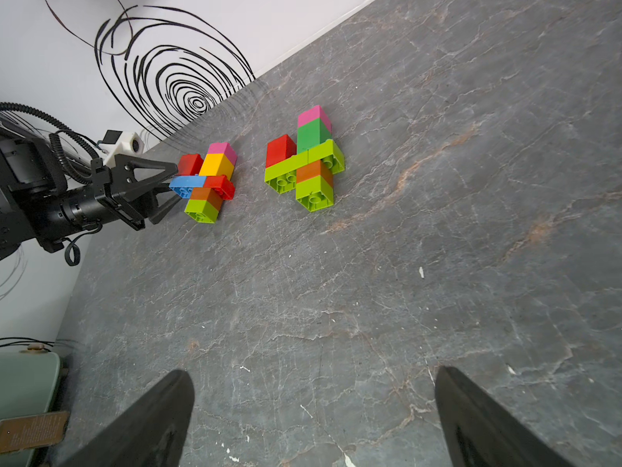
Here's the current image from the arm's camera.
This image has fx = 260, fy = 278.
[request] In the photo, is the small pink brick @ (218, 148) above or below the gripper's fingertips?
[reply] Above
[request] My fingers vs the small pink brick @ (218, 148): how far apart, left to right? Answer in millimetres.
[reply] Left: 153 millimetres
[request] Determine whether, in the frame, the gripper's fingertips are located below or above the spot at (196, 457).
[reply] Above
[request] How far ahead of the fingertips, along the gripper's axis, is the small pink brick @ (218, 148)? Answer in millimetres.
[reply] 358 millimetres
